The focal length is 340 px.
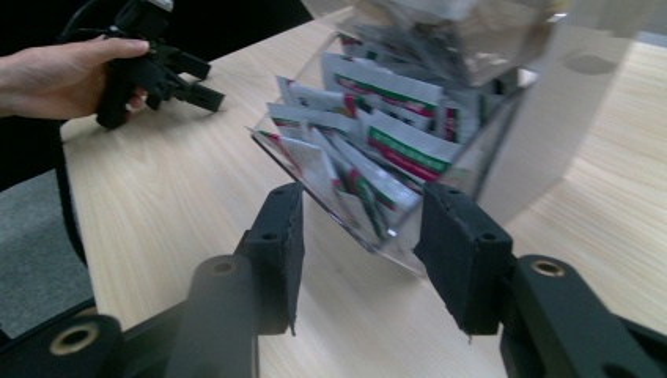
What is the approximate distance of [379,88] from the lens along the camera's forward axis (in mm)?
182

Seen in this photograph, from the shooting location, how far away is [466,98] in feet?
0.552

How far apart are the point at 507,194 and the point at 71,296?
4.262 feet

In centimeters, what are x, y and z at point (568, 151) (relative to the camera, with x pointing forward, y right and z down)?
(24.6, 17.0, -2.6)

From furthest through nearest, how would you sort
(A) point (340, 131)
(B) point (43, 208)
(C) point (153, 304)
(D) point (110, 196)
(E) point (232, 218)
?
(B) point (43, 208)
(D) point (110, 196)
(E) point (232, 218)
(C) point (153, 304)
(A) point (340, 131)

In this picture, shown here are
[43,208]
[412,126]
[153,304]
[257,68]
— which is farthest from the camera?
[43,208]

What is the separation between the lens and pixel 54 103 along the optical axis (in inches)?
14.01

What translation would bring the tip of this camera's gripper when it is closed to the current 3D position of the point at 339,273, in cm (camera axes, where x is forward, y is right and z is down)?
(13.2, -0.4, 5.4)

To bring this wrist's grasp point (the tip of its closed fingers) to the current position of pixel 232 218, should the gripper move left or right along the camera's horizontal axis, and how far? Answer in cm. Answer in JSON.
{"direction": "left", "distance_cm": 9.6}

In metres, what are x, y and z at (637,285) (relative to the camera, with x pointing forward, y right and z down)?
(0.212, 0.191, 0.061)

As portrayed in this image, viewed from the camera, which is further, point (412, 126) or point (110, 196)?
point (110, 196)

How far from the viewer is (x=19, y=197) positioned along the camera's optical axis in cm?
143.9

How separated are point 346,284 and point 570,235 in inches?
6.39

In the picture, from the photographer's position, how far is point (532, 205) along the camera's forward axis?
262mm

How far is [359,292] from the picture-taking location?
23.3cm

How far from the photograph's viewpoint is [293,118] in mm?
221

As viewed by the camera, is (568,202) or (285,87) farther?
(568,202)

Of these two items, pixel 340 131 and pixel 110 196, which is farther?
pixel 110 196

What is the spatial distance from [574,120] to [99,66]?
0.455m

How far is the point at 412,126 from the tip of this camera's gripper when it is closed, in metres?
0.080

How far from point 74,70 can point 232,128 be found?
0.156 metres

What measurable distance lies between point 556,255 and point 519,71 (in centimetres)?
14.0

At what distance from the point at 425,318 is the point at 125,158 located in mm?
352

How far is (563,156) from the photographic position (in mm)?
245

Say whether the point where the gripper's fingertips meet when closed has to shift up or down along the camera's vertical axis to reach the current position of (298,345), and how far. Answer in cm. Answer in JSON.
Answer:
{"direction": "down", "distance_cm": 9.2}

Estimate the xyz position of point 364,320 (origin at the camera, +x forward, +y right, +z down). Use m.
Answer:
(0.220, 0.020, 0.085)

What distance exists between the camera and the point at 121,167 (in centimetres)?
36.8
